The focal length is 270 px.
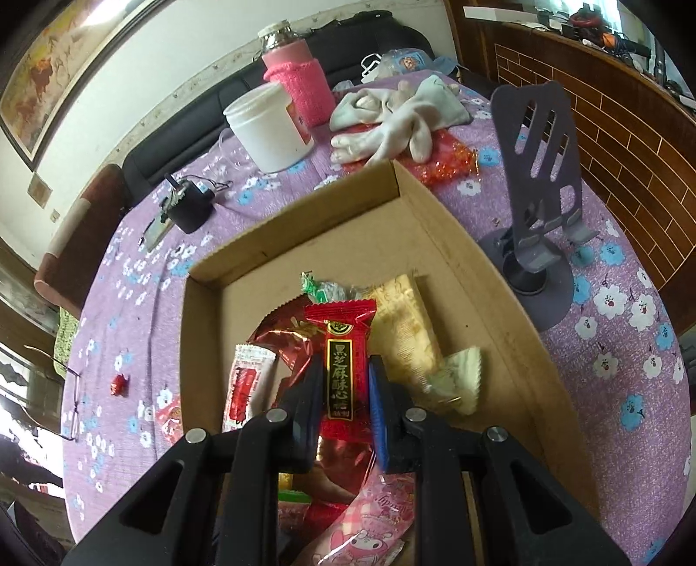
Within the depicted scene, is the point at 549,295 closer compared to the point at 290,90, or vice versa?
the point at 549,295

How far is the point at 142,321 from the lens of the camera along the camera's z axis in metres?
0.27

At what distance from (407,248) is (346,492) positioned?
16.3 centimetres

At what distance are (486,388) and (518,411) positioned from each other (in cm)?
2.4

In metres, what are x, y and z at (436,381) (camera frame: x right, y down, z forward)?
(0.044, 0.043, 0.119)

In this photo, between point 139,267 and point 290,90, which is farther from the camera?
point 139,267

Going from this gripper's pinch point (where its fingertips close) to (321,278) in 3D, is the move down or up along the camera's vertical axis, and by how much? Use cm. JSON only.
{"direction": "up", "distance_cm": 4.7}

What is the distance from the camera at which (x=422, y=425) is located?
2.86 inches

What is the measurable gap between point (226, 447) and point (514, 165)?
0.484 ft

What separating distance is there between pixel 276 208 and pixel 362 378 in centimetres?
21.8

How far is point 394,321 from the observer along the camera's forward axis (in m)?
0.14

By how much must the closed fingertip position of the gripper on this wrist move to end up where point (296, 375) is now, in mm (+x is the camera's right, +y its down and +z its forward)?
(-29, 10, 16)

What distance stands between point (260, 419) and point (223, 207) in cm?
31.7

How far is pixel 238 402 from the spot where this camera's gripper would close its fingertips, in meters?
0.09

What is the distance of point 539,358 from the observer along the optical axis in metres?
0.10

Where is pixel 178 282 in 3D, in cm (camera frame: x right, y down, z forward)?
(-19.7, -1.2, 27.1)

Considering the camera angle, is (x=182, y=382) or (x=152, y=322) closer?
(x=182, y=382)

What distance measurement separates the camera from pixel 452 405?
4.71 inches

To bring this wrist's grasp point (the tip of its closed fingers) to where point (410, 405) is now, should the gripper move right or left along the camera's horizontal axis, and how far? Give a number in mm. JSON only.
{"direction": "right", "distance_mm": 21}

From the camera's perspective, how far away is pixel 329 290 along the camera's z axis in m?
0.17

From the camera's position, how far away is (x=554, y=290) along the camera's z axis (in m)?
0.14

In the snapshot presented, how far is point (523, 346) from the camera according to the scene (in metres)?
0.11

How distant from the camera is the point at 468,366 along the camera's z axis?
0.13 metres

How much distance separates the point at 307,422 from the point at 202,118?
4.939 feet

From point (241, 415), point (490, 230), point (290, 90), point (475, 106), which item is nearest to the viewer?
point (241, 415)

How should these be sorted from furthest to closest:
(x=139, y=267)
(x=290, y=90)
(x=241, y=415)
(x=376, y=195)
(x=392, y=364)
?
1. (x=139, y=267)
2. (x=290, y=90)
3. (x=376, y=195)
4. (x=241, y=415)
5. (x=392, y=364)

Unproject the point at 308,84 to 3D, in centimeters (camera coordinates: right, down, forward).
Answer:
(-5.4, -29.8, 29.4)
